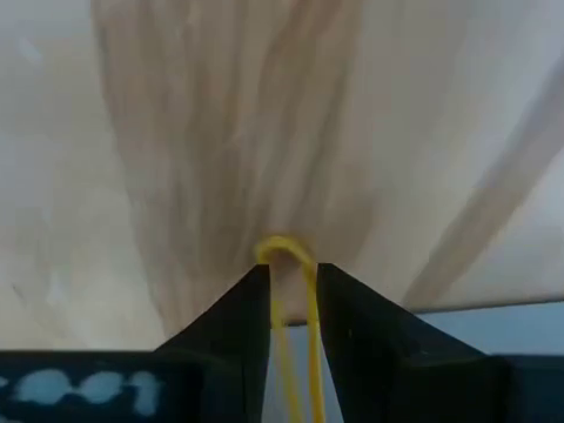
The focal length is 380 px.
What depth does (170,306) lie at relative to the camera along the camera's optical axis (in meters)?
0.120

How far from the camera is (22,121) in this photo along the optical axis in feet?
0.235

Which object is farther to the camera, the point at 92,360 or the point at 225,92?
the point at 225,92

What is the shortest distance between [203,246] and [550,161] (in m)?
0.090

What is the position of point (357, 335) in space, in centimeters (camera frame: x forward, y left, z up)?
(7.3, -1.4, -2.3)

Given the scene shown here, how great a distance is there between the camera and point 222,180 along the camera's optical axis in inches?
3.46

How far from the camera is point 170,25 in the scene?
2.51 inches

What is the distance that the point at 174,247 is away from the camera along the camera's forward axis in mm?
102

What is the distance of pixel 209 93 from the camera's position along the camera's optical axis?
0.073 m

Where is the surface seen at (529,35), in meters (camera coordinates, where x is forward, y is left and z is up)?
(0.073, -0.046, 0.033)

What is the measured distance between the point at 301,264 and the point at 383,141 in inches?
1.74

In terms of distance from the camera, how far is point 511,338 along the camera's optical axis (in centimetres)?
13.4

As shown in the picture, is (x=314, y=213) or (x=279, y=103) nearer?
(x=279, y=103)

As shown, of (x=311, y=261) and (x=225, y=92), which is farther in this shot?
(x=311, y=261)

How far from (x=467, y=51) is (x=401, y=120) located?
1.7 cm

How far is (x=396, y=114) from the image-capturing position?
8.2 cm

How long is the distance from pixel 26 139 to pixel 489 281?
0.457 ft
